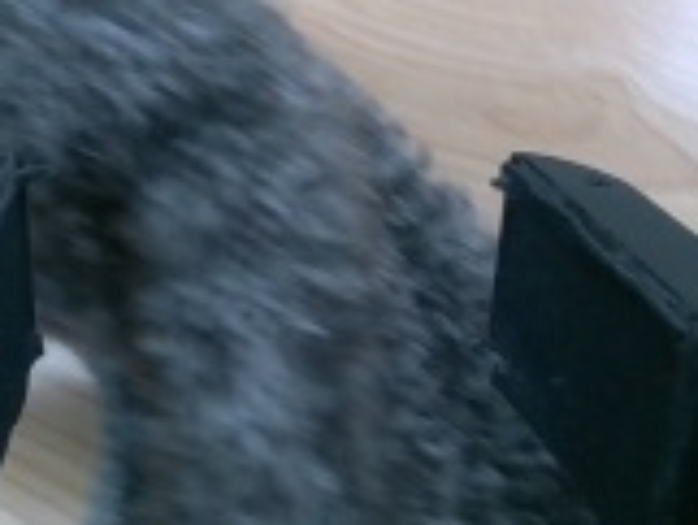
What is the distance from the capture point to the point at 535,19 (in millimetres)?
194

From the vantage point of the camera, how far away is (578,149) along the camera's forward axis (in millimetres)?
178

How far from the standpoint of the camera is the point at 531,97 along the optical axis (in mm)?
184

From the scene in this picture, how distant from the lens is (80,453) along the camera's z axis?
149 millimetres

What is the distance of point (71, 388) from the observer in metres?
0.154

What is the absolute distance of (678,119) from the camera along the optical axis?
180 mm

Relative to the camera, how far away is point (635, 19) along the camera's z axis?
193 millimetres
